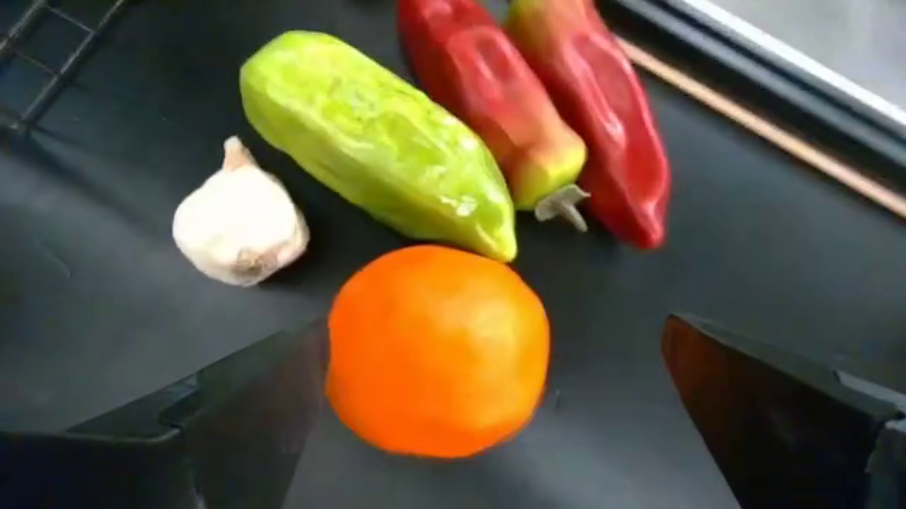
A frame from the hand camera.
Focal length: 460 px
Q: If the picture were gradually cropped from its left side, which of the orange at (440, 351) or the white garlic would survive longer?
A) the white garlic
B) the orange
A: B
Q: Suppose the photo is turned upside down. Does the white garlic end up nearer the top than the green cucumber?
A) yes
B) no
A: A
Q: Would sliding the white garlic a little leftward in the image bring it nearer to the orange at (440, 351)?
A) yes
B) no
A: B
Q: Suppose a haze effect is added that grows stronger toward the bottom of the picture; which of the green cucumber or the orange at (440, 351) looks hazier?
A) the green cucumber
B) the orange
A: B
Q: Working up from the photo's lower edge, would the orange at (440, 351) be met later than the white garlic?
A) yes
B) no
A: B
